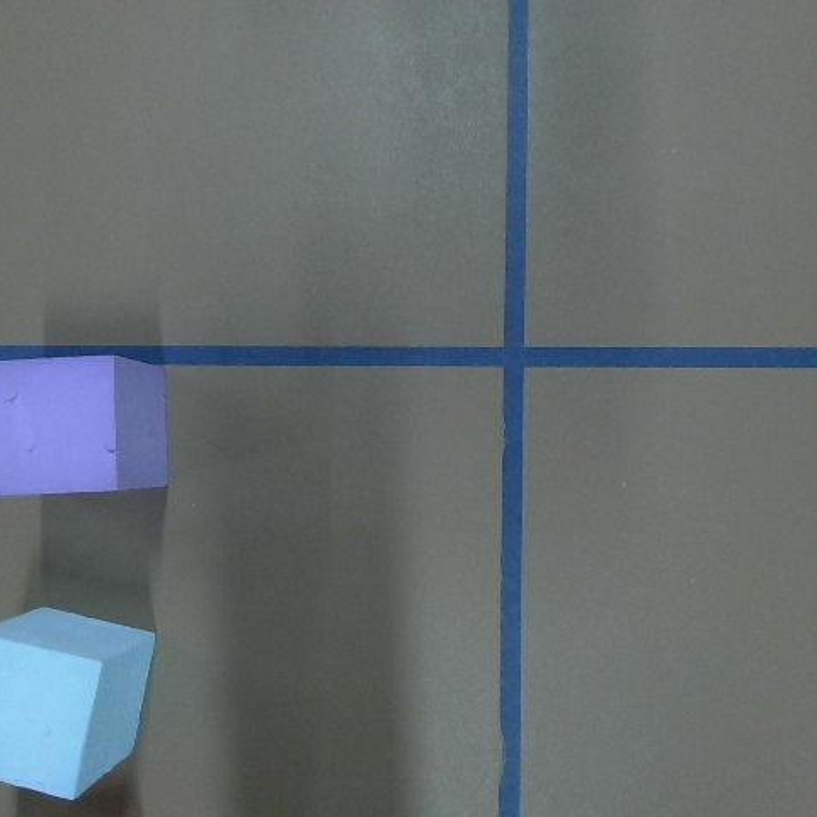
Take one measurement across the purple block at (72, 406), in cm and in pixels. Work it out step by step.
Physical size ≈ 5.9 cm
Opposite edges: (71, 358), (76, 491)
Size in the image = √((76 - 71)² + (491 - 358)²) = 133 px
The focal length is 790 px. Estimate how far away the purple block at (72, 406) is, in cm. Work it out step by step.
Distance = focal length · physical size / size in the image = 790 · 5.9 / 133 = 35.0 cm
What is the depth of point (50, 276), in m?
0.413
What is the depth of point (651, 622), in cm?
38.1
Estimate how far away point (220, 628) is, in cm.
39.6
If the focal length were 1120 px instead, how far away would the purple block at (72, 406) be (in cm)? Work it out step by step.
Distance = focal length · physical size / size in the image = 1120 · 5.9 / 133 = 49.7 cm
